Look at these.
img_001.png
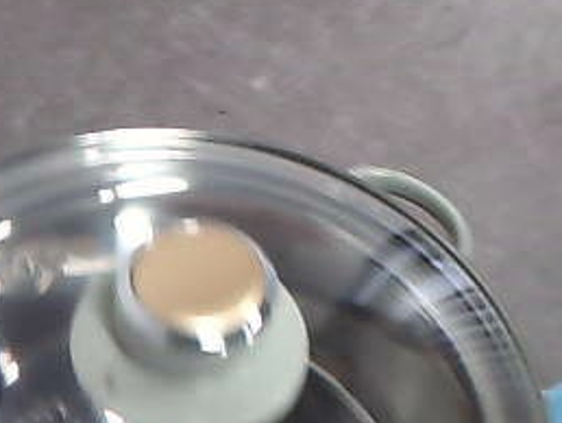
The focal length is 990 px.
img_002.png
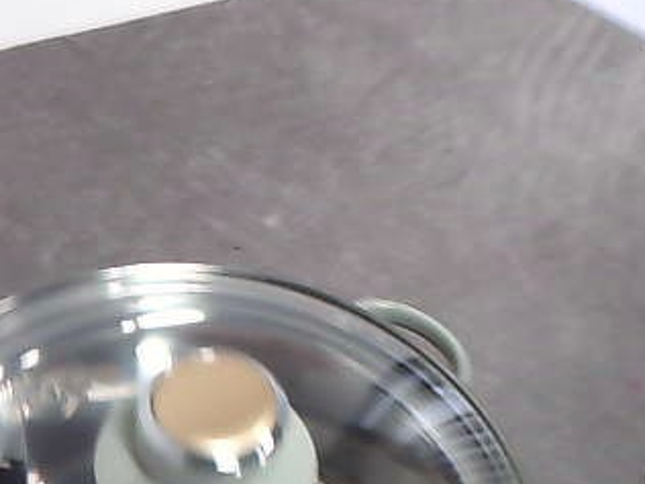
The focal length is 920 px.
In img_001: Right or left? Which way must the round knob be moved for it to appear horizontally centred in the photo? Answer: right
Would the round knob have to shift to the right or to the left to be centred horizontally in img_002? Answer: right
